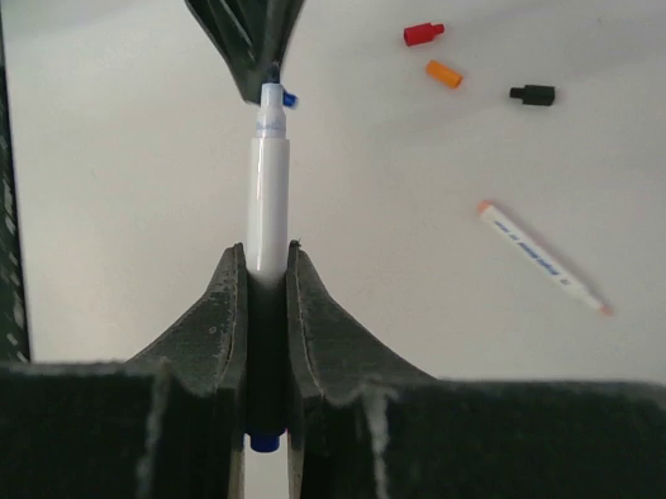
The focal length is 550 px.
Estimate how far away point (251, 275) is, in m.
0.122
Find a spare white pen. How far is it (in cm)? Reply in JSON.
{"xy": [542, 257], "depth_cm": 38.8}
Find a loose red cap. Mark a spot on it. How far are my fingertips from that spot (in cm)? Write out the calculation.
Where the fingertips would meet: pixel (269, 262), depth ≈ 14.9 cm
Loose red cap: pixel (422, 33), depth ≈ 47.6 cm
Forward = object depth − fingertip depth = 47.6 − 14.9 = 32.7 cm
Right of the fingertips ≈ 13.0 cm
Down from the fingertips ≈ -16.3 cm
Distance = √(forward² + right² + down²) = √(32.7² + 13.0² + (-16.3)²) = 38.8 cm
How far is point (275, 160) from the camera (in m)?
0.122
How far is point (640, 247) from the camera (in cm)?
38.8
